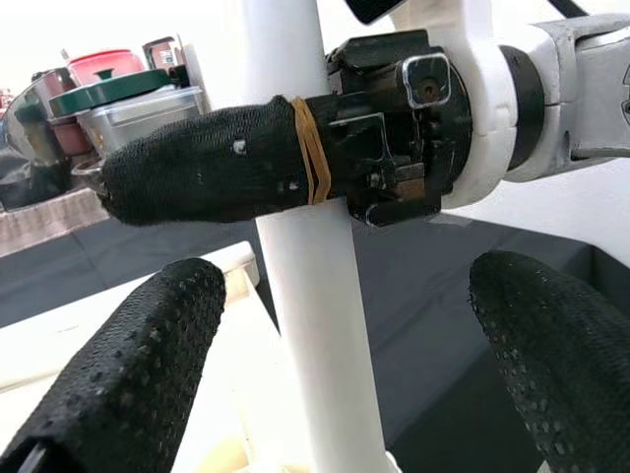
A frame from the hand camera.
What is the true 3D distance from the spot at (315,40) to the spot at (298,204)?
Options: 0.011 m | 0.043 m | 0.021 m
0.043 m
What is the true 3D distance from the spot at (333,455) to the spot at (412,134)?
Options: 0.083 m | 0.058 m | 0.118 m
0.118 m
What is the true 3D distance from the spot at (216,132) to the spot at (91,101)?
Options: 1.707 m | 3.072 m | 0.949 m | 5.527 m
0.949 m
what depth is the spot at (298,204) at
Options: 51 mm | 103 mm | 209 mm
103 mm
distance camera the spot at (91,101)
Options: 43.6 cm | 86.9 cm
86.9 cm
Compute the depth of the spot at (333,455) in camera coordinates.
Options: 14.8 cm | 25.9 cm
14.8 cm
